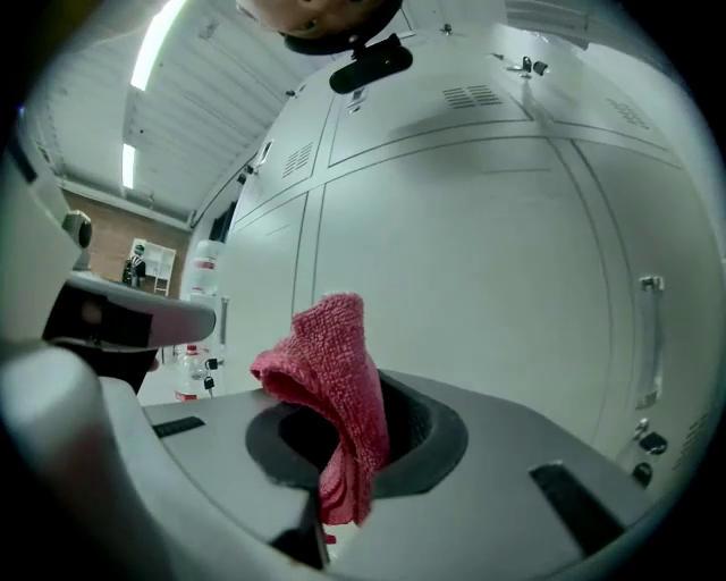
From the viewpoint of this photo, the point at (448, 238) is 12.1 cm away.
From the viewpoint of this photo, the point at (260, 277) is 23.0 cm away.
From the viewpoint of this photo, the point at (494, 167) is 11.0 cm away.
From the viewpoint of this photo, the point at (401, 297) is 13.1 cm away.
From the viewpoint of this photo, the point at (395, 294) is 13.3 cm away.
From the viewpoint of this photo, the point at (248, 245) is 27.0 cm away.
